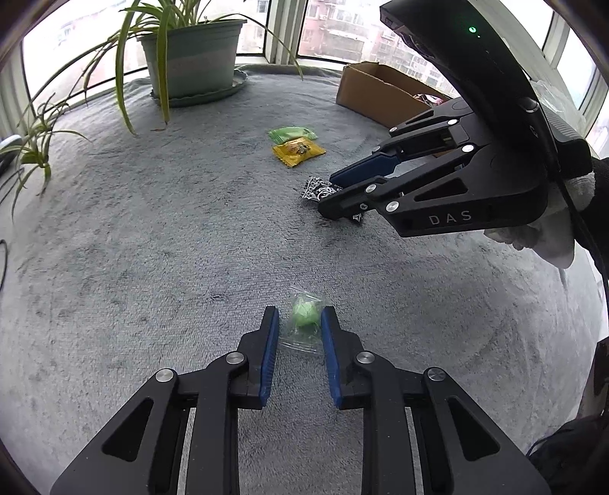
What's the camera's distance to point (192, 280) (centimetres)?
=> Depth: 13.1 cm.
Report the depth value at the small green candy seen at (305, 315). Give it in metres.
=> The camera is 0.125 m from the small green candy seen at (305, 315).
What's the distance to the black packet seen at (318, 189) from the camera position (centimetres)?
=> Looks like 17.2 cm.
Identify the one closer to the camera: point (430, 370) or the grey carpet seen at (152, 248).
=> Point (430, 370) is closest.
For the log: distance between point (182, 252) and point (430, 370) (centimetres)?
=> Somewhere around 14.8 cm.
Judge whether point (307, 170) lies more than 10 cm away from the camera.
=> yes
